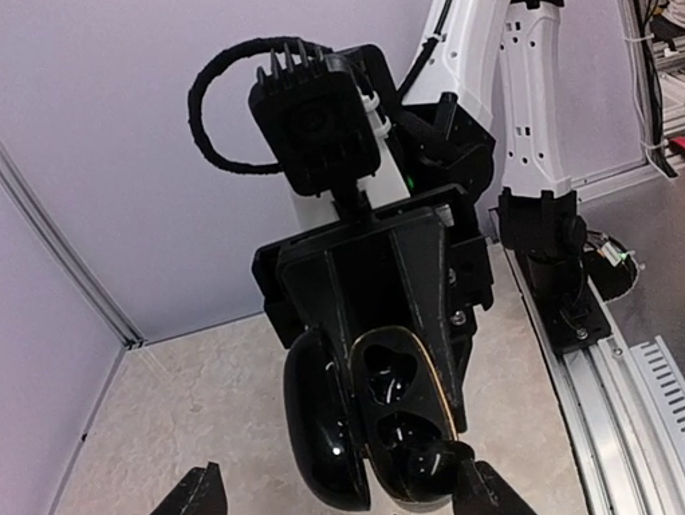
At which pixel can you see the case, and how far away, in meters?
(401, 420), 0.121 meters

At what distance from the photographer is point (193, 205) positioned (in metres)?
0.74

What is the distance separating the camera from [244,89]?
2.050 feet

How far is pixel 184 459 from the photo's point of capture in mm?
563

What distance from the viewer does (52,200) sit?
0.74 m

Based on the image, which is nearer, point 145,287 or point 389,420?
point 389,420

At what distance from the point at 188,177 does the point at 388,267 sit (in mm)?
611

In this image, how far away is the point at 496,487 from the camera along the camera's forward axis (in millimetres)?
79

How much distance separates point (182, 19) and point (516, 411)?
63.7cm

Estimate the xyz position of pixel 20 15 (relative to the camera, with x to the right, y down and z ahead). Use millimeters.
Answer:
(-501, -378, 551)

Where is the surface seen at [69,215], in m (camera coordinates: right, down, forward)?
(-0.497, -0.076, 0.762)

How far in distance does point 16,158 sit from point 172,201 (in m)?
0.32

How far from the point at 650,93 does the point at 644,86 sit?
0.58 inches

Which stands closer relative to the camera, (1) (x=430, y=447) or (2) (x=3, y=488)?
(1) (x=430, y=447)

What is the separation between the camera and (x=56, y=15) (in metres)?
0.56

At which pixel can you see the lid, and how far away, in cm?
(325, 425), 10.8 cm

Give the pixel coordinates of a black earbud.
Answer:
(451, 458)

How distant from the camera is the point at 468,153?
29.0 centimetres

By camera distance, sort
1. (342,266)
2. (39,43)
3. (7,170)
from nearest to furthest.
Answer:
1. (342,266)
2. (39,43)
3. (7,170)

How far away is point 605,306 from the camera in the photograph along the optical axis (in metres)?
0.49
